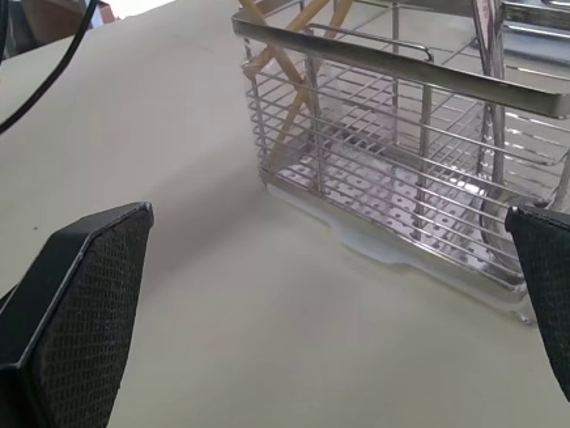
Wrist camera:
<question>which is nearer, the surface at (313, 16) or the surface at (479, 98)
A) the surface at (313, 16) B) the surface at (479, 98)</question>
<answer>B</answer>
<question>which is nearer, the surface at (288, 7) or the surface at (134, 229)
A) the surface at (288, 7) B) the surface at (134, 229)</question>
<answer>B</answer>
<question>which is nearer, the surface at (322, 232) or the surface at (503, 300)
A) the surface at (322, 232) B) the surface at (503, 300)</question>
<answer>B</answer>
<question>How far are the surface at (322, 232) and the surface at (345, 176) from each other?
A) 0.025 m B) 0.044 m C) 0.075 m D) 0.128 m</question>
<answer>B</answer>
